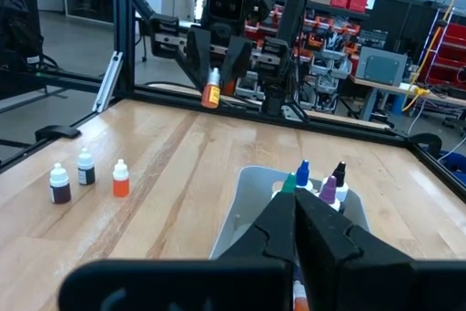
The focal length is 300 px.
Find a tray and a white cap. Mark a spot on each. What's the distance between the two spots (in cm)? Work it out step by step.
Tray: at (258, 177), depth ~ 35.3 cm
White cap: at (59, 178), depth ~ 33.3 cm
Gap in the image plane ~ 22.6 cm
Depth gap = 35.3 - 33.3 = 2.0 cm
Straight-line distance = sqrt(gap in the image plane**2 + depth gap**2) = sqrt(22.6**2 + 2.0**2) = 22.7 cm
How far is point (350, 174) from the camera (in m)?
0.560
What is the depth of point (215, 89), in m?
0.324
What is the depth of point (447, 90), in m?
2.421
